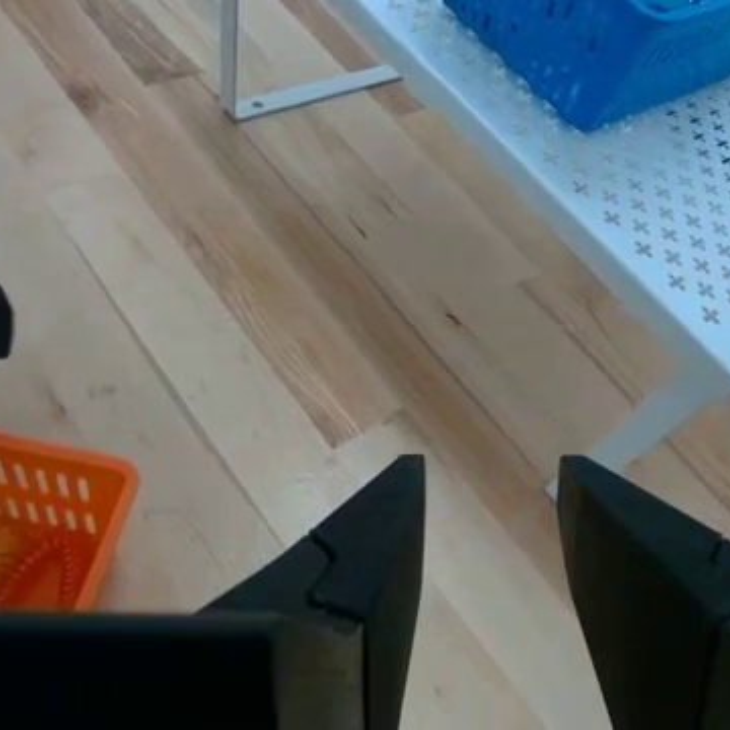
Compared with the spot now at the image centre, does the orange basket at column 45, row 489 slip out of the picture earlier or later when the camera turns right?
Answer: earlier
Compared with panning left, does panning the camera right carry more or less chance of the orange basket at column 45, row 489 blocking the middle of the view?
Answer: less
